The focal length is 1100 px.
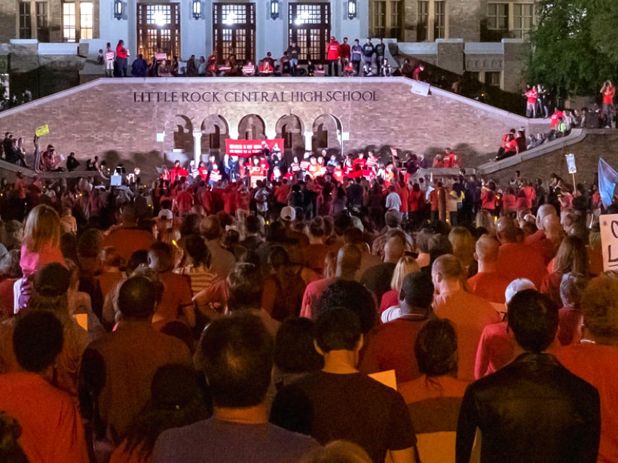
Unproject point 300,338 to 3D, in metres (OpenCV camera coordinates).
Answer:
(-0.04, 0.49, 5.02)

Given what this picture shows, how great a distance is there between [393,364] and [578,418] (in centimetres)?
152

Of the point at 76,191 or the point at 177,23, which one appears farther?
the point at 177,23

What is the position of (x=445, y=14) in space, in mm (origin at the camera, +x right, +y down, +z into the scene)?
(6052, -9673, 49411)

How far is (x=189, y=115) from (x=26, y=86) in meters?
8.67

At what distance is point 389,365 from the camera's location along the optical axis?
589 centimetres

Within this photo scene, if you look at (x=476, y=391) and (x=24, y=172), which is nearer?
(x=476, y=391)

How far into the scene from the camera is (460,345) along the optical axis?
21.7 feet

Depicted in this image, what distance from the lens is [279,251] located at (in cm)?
855

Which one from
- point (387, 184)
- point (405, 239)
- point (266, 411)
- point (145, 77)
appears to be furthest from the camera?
point (145, 77)

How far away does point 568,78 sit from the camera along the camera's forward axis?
1693 inches

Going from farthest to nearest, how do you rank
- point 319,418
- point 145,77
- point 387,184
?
point 145,77
point 387,184
point 319,418

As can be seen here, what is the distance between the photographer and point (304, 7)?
48.1 metres

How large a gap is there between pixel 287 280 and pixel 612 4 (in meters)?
31.1

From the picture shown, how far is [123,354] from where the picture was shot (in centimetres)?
542

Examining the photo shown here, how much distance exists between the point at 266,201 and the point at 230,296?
20350 mm

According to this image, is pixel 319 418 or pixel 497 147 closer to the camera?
pixel 319 418

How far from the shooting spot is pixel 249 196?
26103mm

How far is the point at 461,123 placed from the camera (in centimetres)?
4210

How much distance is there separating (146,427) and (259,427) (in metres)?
0.83

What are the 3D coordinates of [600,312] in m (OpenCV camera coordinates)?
(1.33, 0.37, 5.11)

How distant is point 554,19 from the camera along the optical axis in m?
43.2

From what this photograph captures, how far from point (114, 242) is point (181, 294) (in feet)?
10.7
